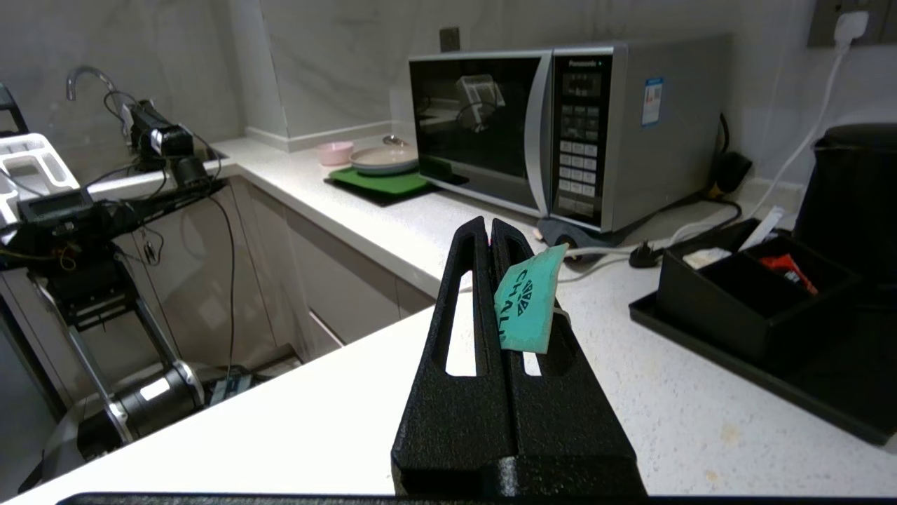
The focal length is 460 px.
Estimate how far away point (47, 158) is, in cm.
105.7
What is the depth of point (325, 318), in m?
1.27
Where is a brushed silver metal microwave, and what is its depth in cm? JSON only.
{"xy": [565, 132], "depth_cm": 67.1}
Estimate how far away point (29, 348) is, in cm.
127.2
